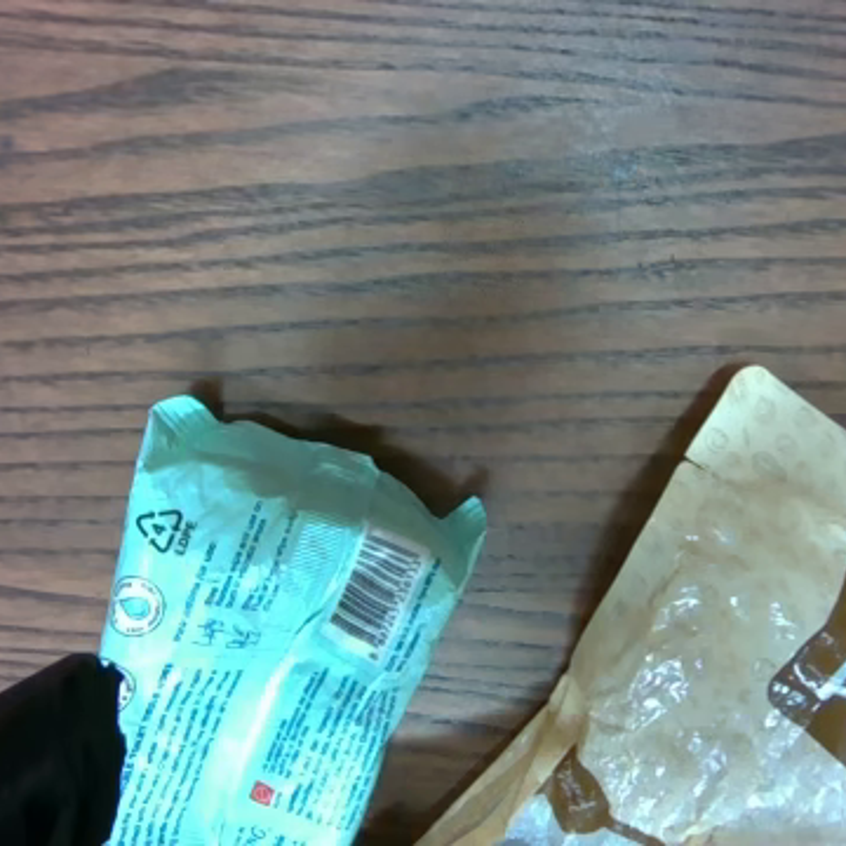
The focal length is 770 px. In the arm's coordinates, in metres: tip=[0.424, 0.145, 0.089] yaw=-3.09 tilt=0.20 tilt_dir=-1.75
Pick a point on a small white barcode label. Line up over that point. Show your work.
Small white barcode label: at (391, 560)
Where the gripper would land: (501, 474)
Gap right in the image ≈ -0.025 m
Gap up in the image ≈ -0.014 m
Image right, in the arm's axes = (cos(yaw), sin(yaw)) = (cos(-3.09), sin(-3.09)) = (-0.999, -0.052)
Image up, in the arm's axes = (-sin(yaw), cos(yaw)) = (0.052, -0.999)
Move = gap right × image right + gap up × image up = -0.025 × (-0.999, -0.052) + (-0.014) × (0.052, -0.999) = (0.024, 0.015) m
Goal = tip + move = (0.424, 0.145) + (0.024, 0.015) = (0.448, 0.160) m
Distance to move = √(0.024² + 0.015²) = 0.028 m
Already lined up (within 0.02 m)? 0.028 ≥ 0.02, so no
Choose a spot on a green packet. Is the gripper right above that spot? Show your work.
Green packet: at (292, 565)
Where the gripper would land: (501, 474)
Gap right in the image ≈ -0.046 m
Gap up in the image ≈ -0.014 m
Image right, in the arm's axes = (cos(yaw), sin(yaw)) = (cos(-3.09), sin(-3.09)) = (-0.999, -0.052)
Image up, in the arm's axes = (-sin(yaw), cos(yaw)) = (0.052, -0.999)
Move = gap right × image right + gap up × image up = -0.046 × (-0.999, -0.052) + (-0.014) × (0.052, -0.999) = (0.045, 0.016) m
Goal = tip + move = (0.424, 0.145) + (0.045, 0.016) = (0.469, 0.161) m
Distance to move = √(0.045² + 0.016²) = 0.048 m
Lined up (within 0.02 m)? 0.048 ≥ 0.02, so no
